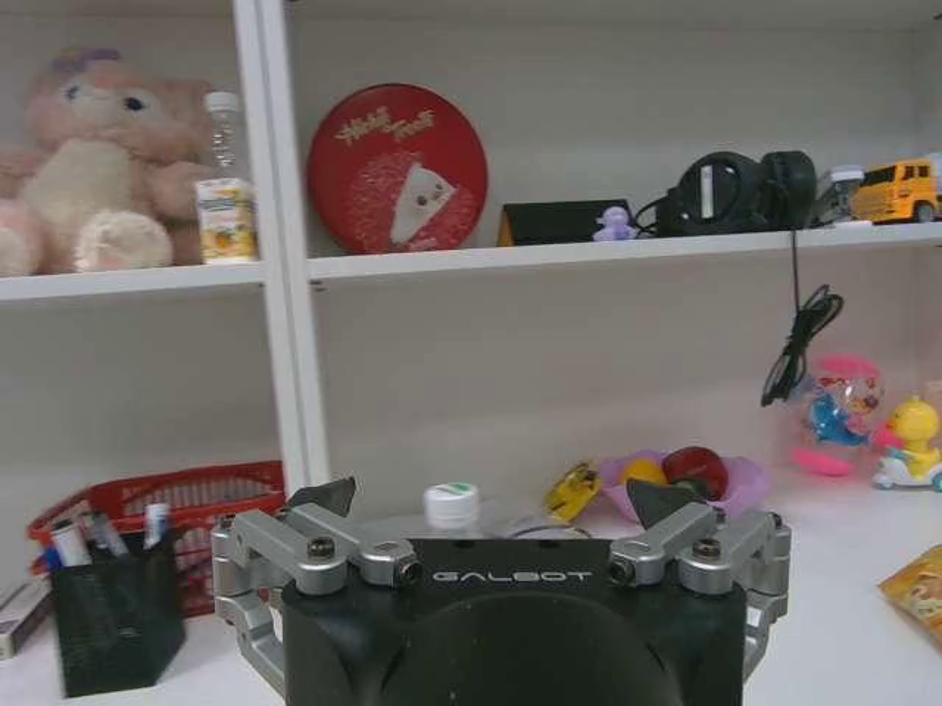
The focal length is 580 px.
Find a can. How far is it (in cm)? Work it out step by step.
Pixel: (452, 508)
Edges: (424, 506), (479, 506)
Size in pixels = 479 − 424 = 55 px
Physical size ≈ 3.3 cm
Depth = focal length × physical size / size in pixels = 580 × 3.3 / 55 = 34.8 cm
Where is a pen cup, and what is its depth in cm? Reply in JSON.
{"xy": [108, 621], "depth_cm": 46.3}
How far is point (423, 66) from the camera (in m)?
0.748
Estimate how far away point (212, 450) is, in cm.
72.9
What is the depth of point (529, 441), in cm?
81.4
